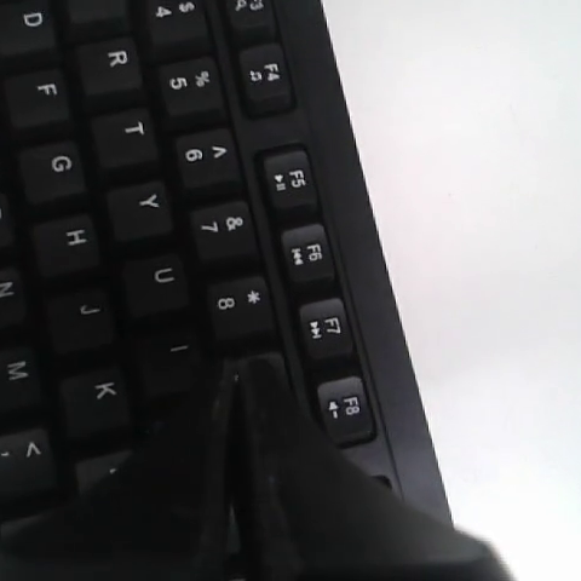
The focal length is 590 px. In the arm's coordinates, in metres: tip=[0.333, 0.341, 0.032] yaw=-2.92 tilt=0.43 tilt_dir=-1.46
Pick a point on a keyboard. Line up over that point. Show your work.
Keyboard: at (105, 199)
Where the gripper would land: (228, 417)
Offset right in the picture ~ -0.031 m
Offset up in the picture ~ 0.051 m
Picture right, in the arm's axes = (cos(yaw), sin(yaw)) = (cos(-2.92), sin(-2.92)) = (-0.976, -0.220)
Picture up, in the arm's axes = (-sin(yaw), cos(yaw)) = (0.220, -0.976)
Move = offset right * picture right + offset up * picture up = -0.031 * (-0.976, -0.220) + 0.051 * (0.220, -0.976) = (0.041, -0.043) m
Target = tip + move = (0.333, 0.341) + (0.041, -0.043) = (0.374, 0.298) m
Distance to move = sqrt(0.041**2 + (-0.043)**2) = 0.059 m
Lined up before the move (within 0.02 m)? 0.059 >= 0.02, so no
